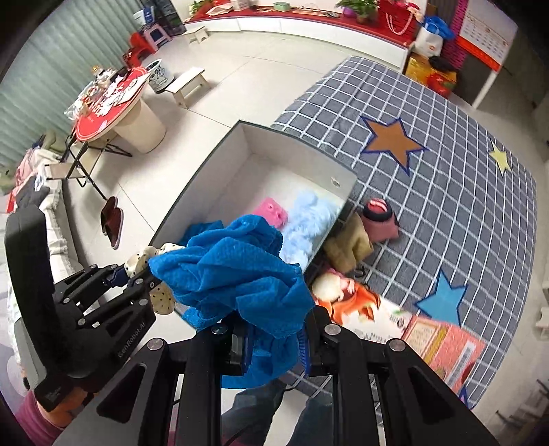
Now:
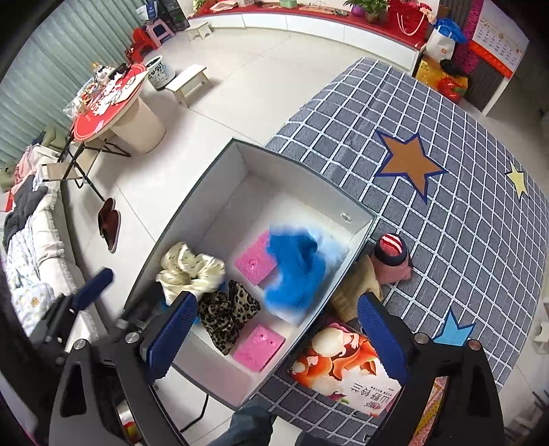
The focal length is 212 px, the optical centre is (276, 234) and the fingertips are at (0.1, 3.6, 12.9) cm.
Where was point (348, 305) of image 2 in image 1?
[343, 256]
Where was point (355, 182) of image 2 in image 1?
[343, 158]
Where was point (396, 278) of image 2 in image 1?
[385, 236]
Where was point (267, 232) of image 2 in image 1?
[269, 198]
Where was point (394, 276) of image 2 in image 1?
[383, 234]
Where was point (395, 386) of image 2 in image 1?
[394, 333]
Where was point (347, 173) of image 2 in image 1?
[336, 151]
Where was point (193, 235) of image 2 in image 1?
[200, 210]
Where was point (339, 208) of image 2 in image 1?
[330, 175]
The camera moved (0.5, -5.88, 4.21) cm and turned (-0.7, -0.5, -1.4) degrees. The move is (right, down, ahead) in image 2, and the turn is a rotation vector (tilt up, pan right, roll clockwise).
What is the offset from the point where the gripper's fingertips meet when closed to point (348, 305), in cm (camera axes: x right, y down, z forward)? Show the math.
In image 1: (343, 256)
Lens distortion: too large to triangulate
Estimated depth: about 24.2 cm
Right of the camera: about 8.9 cm
Down from the camera: about 8.8 cm
From the fingertips = (right, down, depth) - fingertips = (8.9, 8.8, 24.2) - (0.1, 3.6, 12.9) = (8.8, 5.2, 11.3) cm
Between the fingers? no
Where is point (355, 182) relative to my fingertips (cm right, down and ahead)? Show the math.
In image 1: (343, 158)
Lens distortion: too large to triangulate
Estimated depth: about 31.9 cm
Right of the camera: about 12.7 cm
Down from the camera: about -8.5 cm
From the fingertips = (right, down, depth) - fingertips = (12.7, -8.5, 31.9) - (0.1, 3.6, 12.9) = (12.6, -12.1, 19.0) cm
Between the fingers? no
